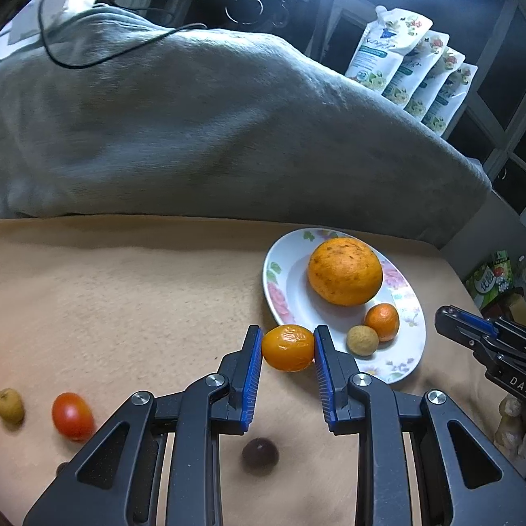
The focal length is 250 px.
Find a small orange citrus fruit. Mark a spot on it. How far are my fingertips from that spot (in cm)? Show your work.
Where the fingertips would meet: at (288, 333), depth ≈ 13.1 cm
Small orange citrus fruit: at (288, 348), depth ≈ 10.7 cm
Forward = object depth - fingertip depth = 10.7 - 13.1 = -2.4 cm
Right of the fingertips ≈ 0.0 cm
Down from the fingertips ≈ 0.1 cm
Distance = sqrt(forward^2 + right^2 + down^2) = sqrt((-2.4)^2 + 0.0^2 + 0.1^2) = 2.4 cm
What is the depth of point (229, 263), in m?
0.230
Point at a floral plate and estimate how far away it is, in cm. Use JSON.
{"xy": [289, 300], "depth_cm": 21.5}
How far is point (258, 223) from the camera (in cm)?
25.9
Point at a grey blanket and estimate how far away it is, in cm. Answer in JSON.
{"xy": [213, 134], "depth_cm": 16.8}
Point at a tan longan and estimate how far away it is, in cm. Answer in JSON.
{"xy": [362, 341], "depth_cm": 20.0}
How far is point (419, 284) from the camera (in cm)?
32.9
